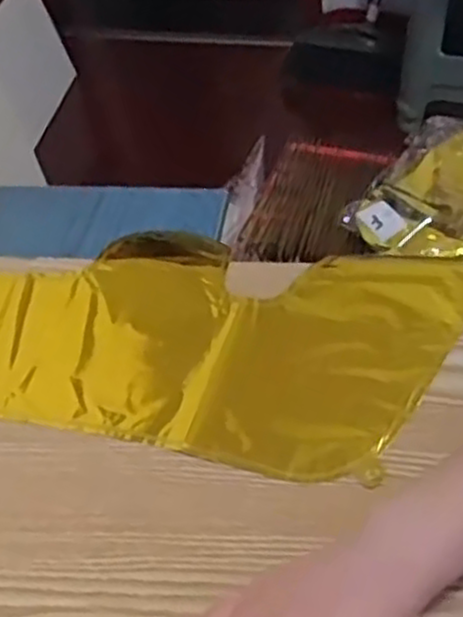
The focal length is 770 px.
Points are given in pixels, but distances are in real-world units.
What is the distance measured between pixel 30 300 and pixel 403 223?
48.6cm

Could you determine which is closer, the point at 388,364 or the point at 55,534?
the point at 55,534

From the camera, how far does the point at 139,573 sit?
41.0 cm

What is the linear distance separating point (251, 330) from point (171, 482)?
11.5 centimetres

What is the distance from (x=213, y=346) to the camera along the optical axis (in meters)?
0.49

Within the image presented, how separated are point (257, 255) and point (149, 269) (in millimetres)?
345

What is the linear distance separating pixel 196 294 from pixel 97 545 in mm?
175

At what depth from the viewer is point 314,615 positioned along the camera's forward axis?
0.34 metres

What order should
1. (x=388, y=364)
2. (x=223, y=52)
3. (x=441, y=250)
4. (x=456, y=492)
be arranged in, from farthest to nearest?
(x=223, y=52), (x=441, y=250), (x=388, y=364), (x=456, y=492)

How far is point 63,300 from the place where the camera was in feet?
1.75

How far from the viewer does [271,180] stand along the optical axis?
953 mm

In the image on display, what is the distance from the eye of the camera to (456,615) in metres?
0.36

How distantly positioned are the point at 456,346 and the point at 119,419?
214 mm

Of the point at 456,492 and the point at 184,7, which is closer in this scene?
the point at 456,492

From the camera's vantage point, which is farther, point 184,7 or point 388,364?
point 184,7

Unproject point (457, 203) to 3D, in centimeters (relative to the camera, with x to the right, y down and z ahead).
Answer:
(26.6, -12.3, 88.3)

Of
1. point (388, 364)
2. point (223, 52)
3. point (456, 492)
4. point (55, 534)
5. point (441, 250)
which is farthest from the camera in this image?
point (223, 52)

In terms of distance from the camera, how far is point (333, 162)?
3.228 feet

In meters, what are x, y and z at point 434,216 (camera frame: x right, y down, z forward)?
(0.238, -0.107, 0.882)

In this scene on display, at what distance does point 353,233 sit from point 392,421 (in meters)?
0.47

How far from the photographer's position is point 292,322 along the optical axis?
509mm

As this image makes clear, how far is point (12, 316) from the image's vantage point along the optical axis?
53.3cm

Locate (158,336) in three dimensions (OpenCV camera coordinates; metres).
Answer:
(-0.045, 0.019, 0.507)
